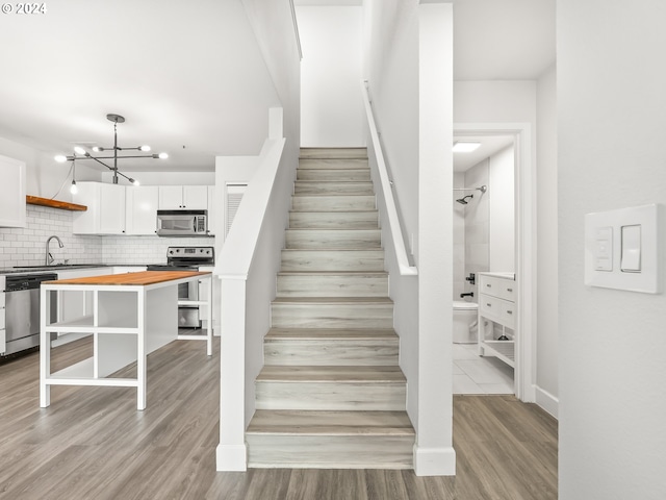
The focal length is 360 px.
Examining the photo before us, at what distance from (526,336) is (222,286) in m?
2.32

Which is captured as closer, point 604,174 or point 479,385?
point 604,174

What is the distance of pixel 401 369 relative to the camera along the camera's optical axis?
2.31 m

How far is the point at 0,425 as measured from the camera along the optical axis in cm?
240

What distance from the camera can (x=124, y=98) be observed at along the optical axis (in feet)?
11.7

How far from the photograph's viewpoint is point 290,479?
72.1 inches

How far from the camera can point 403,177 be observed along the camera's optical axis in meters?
2.32

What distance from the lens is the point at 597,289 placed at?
610mm

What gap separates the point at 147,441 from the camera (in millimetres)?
2199

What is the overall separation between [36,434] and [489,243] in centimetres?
489

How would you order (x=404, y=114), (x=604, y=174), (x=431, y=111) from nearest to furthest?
(x=604, y=174) → (x=431, y=111) → (x=404, y=114)

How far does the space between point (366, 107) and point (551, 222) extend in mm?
2128

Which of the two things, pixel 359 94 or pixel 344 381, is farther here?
pixel 359 94

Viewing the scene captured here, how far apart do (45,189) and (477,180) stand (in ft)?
20.5

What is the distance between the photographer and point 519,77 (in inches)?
109

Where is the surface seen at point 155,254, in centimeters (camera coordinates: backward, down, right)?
(-632, 8, -308)

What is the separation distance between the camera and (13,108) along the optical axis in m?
3.75

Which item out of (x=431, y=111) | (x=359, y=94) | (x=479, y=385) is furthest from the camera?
(x=359, y=94)

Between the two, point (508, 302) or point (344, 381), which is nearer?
point (344, 381)

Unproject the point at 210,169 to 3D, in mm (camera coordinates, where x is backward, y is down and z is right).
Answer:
(-6297, -1394, -2113)

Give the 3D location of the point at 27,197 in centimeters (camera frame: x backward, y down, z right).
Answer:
(-468, -67, -392)

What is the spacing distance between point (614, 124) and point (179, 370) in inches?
148

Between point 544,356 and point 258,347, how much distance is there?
2.10 meters
